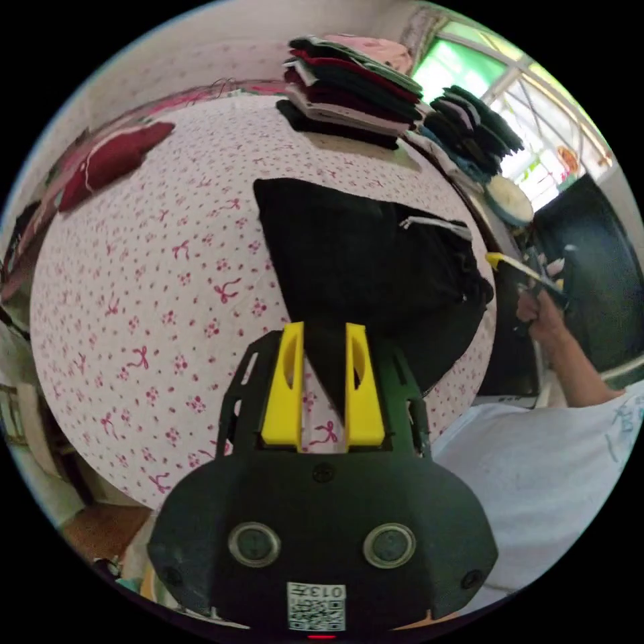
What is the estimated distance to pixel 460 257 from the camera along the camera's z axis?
33.5 centimetres

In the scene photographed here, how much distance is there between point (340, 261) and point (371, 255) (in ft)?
0.18

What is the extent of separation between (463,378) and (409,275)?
22.8 cm

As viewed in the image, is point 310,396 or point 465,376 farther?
point 465,376

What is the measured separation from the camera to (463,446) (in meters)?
0.24

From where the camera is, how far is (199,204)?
231mm

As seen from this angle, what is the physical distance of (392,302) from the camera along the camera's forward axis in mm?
270

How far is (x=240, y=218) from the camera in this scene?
0.809ft

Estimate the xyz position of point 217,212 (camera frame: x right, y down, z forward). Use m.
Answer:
(-0.172, -0.183, 0.237)

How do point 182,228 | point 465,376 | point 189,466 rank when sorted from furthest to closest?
point 465,376, point 182,228, point 189,466

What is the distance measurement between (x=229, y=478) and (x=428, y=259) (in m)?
0.40

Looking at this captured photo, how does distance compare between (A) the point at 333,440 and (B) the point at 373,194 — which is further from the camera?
(B) the point at 373,194

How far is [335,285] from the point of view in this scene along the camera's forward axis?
0.811 ft

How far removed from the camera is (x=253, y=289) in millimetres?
227

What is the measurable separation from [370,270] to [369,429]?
0.24 m

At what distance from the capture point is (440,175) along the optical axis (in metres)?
0.57

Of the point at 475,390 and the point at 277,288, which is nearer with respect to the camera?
the point at 277,288

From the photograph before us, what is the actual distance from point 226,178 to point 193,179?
0.07 m

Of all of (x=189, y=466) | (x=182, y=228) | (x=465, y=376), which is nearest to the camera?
(x=189, y=466)

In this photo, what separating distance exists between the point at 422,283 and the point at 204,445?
39.3 cm

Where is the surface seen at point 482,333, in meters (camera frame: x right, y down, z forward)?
(0.373, 0.013, 0.360)

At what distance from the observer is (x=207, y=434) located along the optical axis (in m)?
0.17

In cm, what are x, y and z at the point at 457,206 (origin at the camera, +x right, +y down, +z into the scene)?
(48.4, -44.7, 51.4)
